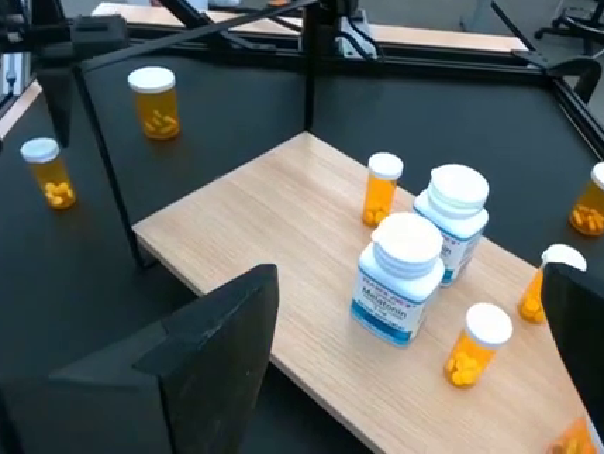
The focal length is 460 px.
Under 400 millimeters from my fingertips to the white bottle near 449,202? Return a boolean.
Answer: true
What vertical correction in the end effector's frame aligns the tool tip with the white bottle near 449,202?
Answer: down by 51 millimeters
